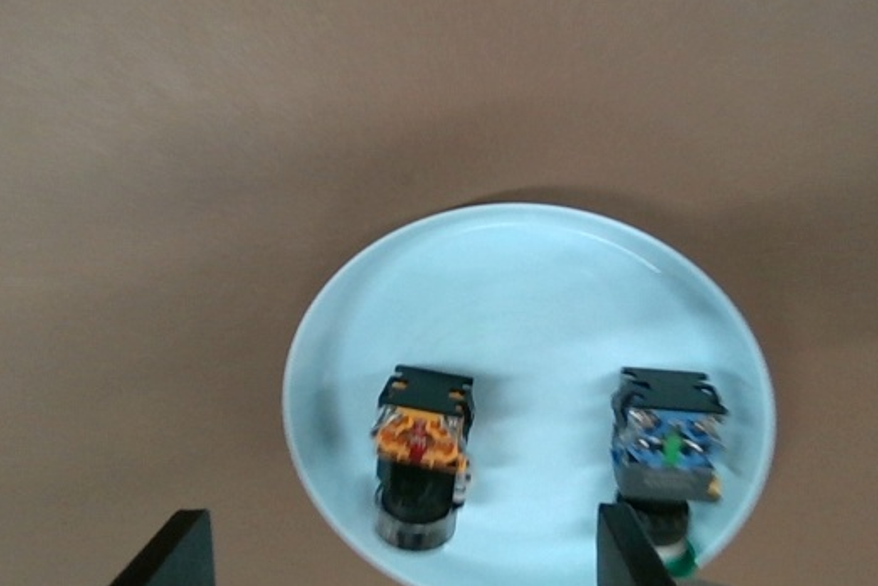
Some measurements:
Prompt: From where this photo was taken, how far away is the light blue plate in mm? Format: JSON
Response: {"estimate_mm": 247}

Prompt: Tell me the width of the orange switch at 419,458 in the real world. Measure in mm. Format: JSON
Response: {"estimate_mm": 35}

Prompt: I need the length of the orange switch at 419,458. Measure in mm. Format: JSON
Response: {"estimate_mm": 70}

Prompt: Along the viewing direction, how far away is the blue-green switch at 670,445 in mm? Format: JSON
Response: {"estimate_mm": 229}

